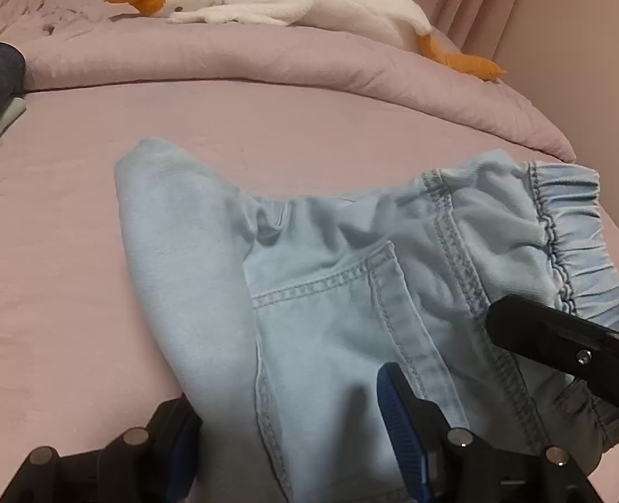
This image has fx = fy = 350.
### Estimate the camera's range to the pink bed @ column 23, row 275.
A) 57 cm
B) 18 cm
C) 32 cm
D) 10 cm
B) 18 cm

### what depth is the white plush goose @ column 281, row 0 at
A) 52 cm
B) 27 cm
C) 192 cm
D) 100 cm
A) 52 cm

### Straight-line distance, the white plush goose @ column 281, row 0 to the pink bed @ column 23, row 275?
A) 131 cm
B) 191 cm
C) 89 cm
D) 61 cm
D) 61 cm

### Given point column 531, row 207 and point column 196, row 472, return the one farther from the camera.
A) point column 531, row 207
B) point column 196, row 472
A) point column 531, row 207

